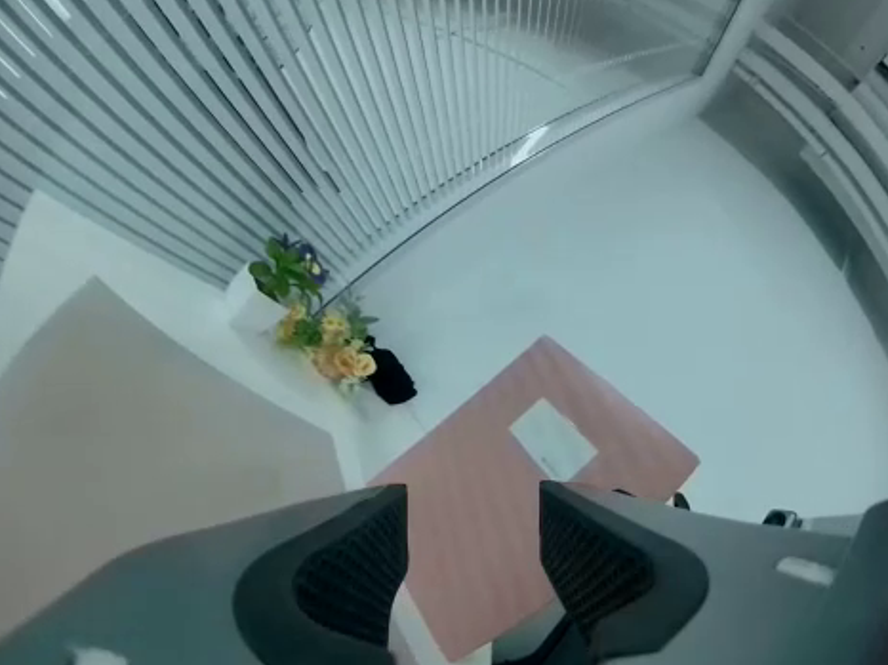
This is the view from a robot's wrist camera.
distance camera the white label at pixel [544, 431]
A rough figure will do. Tell me briefly.
The white label at pixel [544, 431] sits about 305 millimetres away.

100 millimetres of clearance, enough for the white label at pixel [544, 431]?
yep

From end to end, how long is the white label at pixel [544, 431]? A rough figure will do. Tell me briefly.
It measures roughly 87 millimetres.

